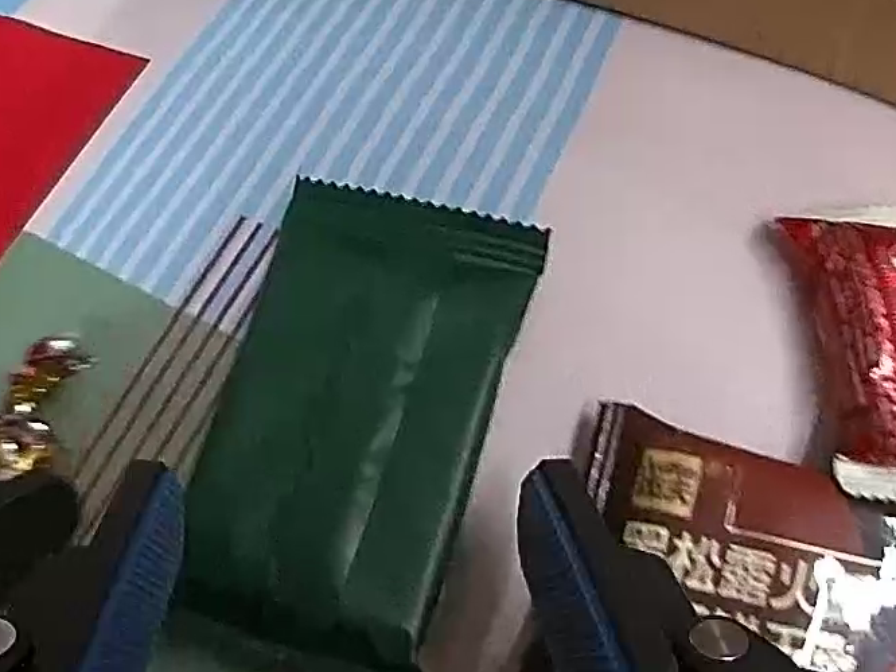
Give me the depth of the dark green snack packet. -> The dark green snack packet sits 13.3 cm from the camera.
How much is the width of the dark green snack packet? -> The estimated width of the dark green snack packet is 4.5 cm.
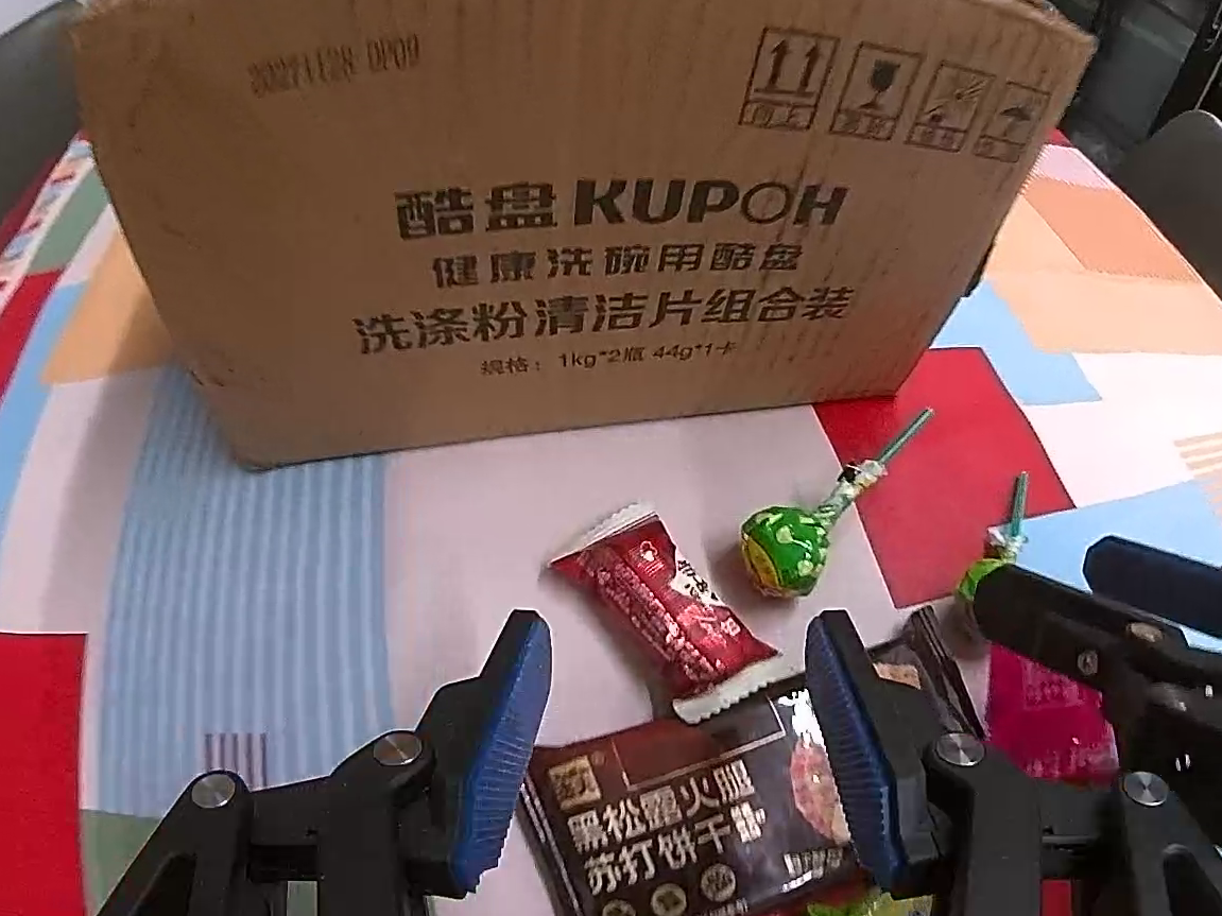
Give me the depth of the green candy at x=782, y=541. -> The green candy at x=782, y=541 sits 16.8 cm from the camera.
How much is the width of the green candy at x=782, y=541? -> The estimated width of the green candy at x=782, y=541 is 2.3 cm.
